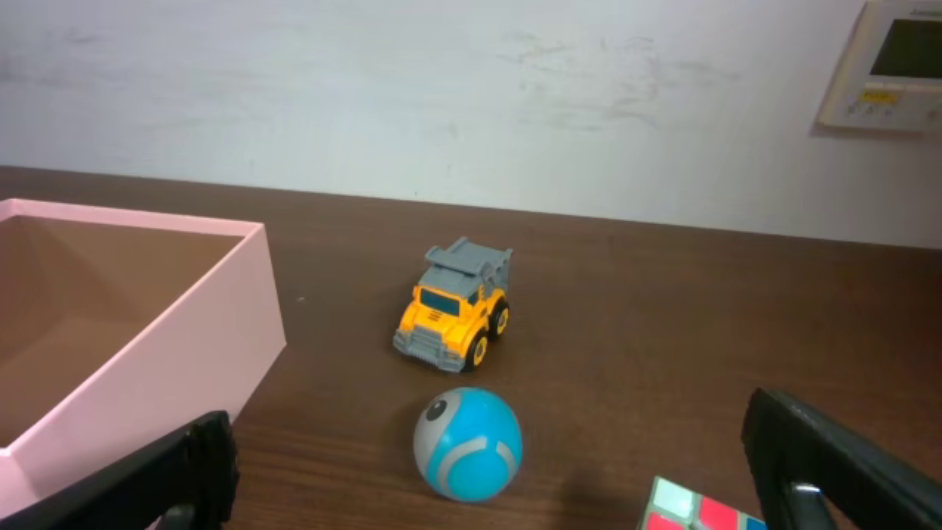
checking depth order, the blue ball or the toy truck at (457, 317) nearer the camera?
the blue ball
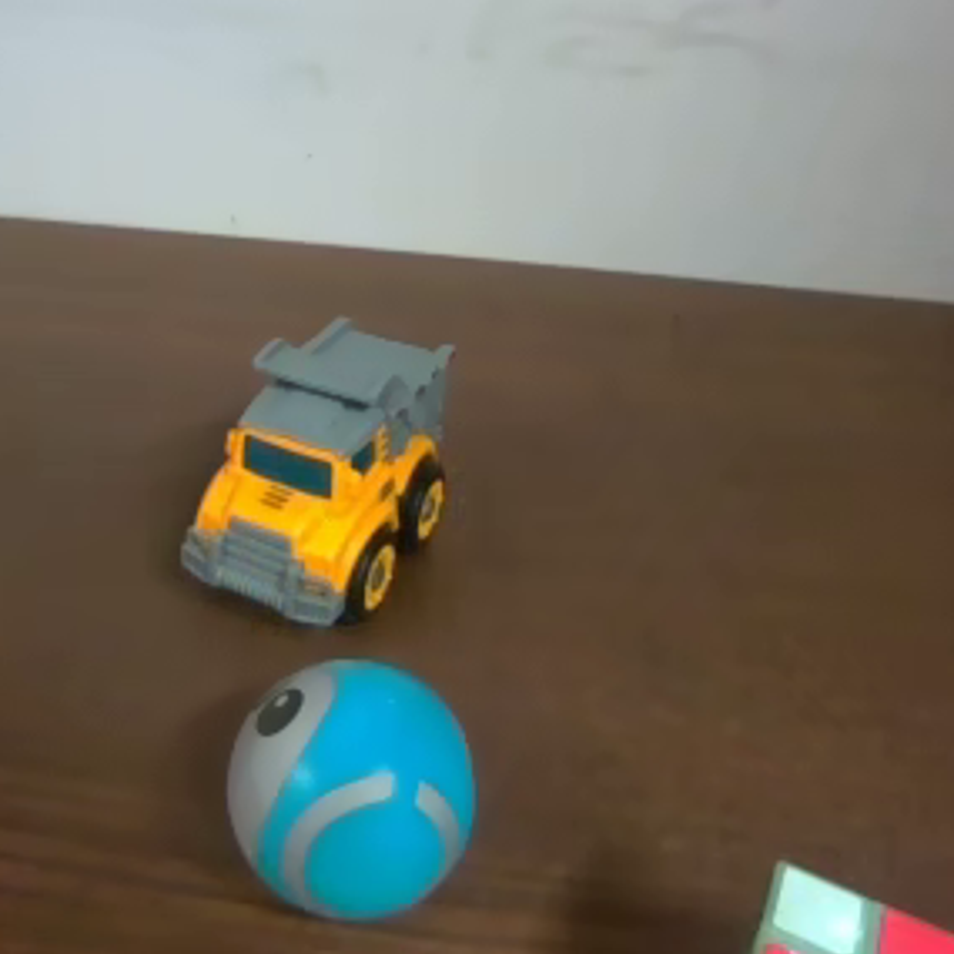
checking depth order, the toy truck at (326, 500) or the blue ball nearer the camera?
the blue ball
